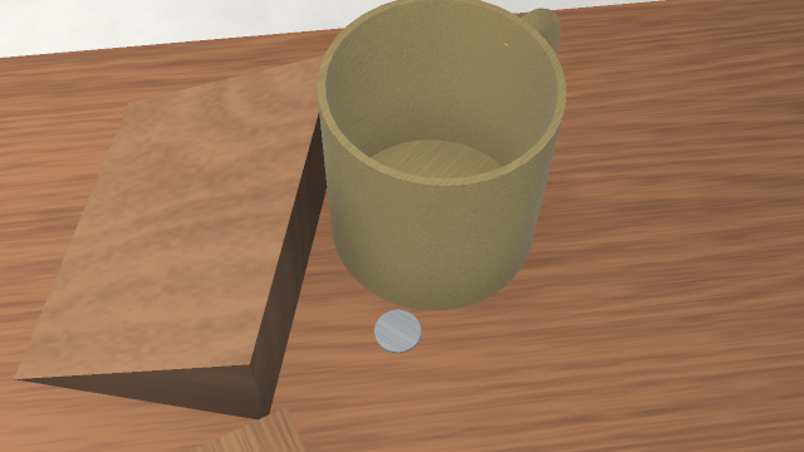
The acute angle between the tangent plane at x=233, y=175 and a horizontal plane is 28°.
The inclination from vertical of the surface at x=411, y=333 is 90°.
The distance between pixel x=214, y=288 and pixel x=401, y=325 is 3.3 inches.
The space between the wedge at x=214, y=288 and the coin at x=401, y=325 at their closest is 1.4 inches.
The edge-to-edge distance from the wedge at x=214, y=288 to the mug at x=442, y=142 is 0.2 inches.
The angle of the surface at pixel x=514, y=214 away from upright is 0°.
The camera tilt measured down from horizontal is 58°.
